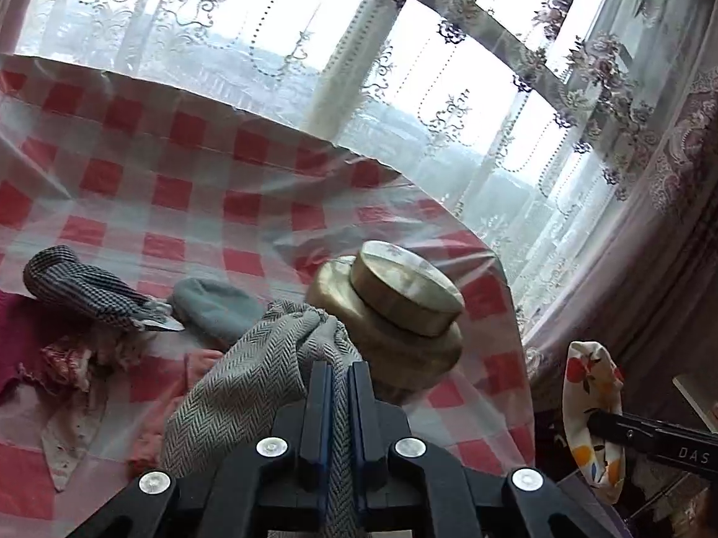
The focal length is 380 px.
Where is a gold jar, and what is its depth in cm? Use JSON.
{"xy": [398, 308], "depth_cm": 26.2}
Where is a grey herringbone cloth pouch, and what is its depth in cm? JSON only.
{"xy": [265, 372], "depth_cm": 11.3}
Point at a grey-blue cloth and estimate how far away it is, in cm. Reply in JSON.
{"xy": [216, 308], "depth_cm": 37.8}
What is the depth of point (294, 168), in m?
0.646
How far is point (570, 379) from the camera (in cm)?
22.8
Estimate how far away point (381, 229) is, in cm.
61.4
